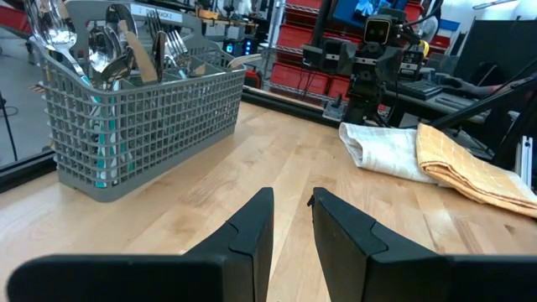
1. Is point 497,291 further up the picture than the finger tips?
no
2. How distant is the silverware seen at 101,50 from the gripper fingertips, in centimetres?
30.5 cm
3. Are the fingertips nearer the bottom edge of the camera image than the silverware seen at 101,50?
yes
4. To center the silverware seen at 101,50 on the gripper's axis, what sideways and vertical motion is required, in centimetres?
left 19.9 cm; up 6.1 cm
